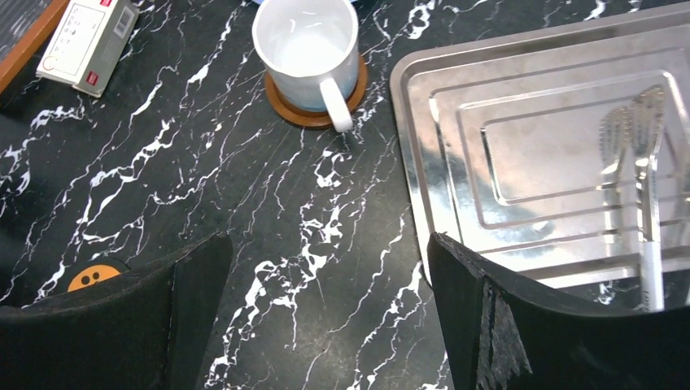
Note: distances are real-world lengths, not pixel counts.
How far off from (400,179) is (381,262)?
86mm

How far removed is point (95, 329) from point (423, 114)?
0.346 m

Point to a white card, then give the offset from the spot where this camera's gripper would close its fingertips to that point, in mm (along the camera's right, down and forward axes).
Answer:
(85, 32), offset (-273, -197, 228)

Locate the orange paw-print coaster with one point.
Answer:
(94, 277)

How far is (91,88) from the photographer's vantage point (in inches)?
15.15

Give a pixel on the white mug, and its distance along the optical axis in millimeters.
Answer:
(306,49), 295 millimeters

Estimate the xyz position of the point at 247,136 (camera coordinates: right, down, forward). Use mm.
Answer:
(-106, -67, 382)

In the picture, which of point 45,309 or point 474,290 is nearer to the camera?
point 45,309

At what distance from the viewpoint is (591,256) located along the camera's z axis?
0.335 metres

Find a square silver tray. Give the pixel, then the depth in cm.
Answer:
(439, 97), 37.0 cm

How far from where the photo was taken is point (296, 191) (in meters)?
0.369

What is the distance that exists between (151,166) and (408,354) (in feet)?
1.098

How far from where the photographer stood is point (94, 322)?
0.225 feet

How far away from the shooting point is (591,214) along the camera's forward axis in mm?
341

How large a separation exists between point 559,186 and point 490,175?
68mm

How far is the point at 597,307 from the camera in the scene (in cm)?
7.1

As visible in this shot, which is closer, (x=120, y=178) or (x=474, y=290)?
(x=474, y=290)

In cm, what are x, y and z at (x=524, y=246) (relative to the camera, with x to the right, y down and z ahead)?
(17.4, 4.7, 34.2)

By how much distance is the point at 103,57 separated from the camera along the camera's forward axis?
387 mm

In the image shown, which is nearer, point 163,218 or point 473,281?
point 473,281

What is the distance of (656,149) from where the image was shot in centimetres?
31.4
